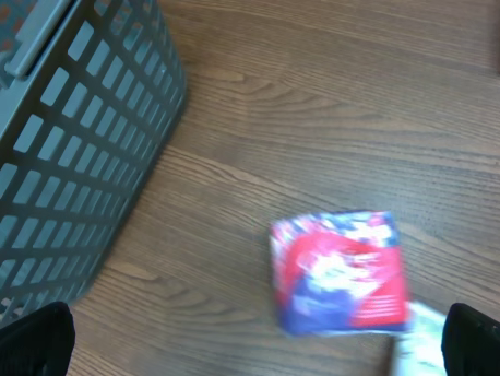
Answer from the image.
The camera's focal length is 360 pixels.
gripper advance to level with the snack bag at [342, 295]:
20.3 cm.
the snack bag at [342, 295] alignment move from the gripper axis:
Right by 9.0 cm, down by 17.0 cm.
